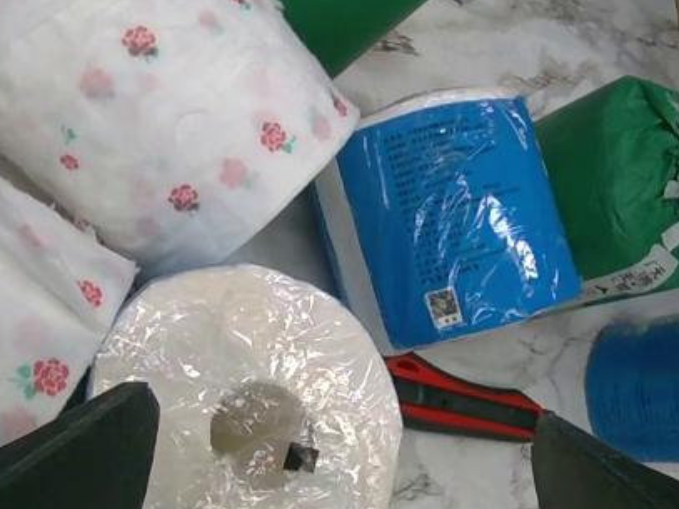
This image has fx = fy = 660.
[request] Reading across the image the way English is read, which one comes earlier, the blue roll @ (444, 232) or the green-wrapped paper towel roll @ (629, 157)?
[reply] the blue roll
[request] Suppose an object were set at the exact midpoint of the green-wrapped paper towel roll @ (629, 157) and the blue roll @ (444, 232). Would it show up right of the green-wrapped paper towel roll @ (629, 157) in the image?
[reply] no
